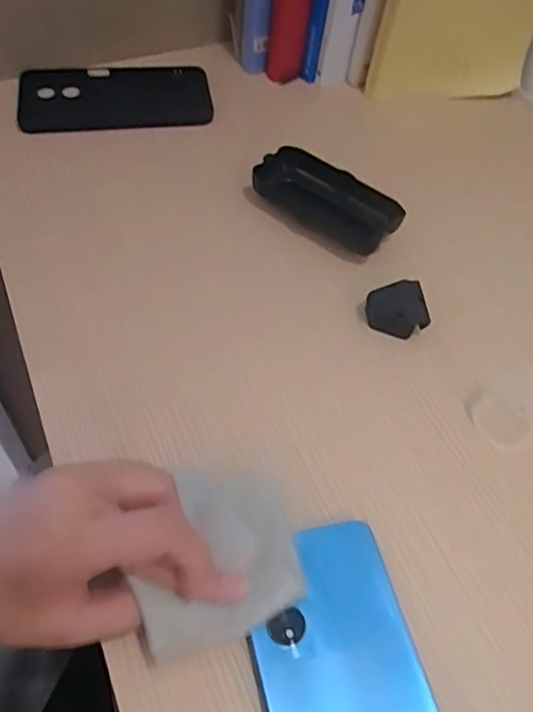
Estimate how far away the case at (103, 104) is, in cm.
51.2
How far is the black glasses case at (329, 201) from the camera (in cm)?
43.8
